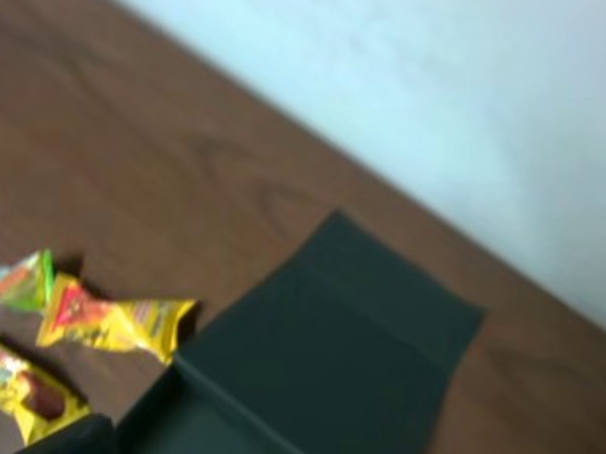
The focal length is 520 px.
Question: remaining gripper advance to the yellow Apollo cake packet at pixel [130, 324]?
Answer: ~30.1cm

Question: Would the gripper have to move left or right to meet the yellow Apollo cake packet at pixel [130, 324]?
Answer: Left

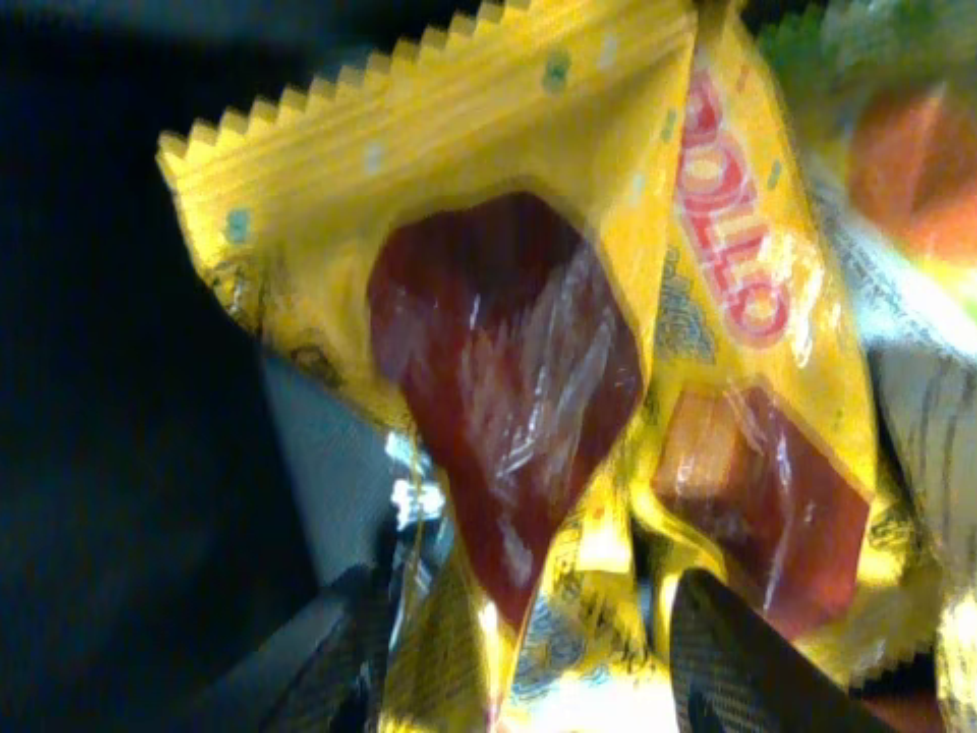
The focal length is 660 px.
Question: Would the gripper have to move left or right to meet the yellow Apollo cake packet at pixel [766, 318]?
Answer: Right

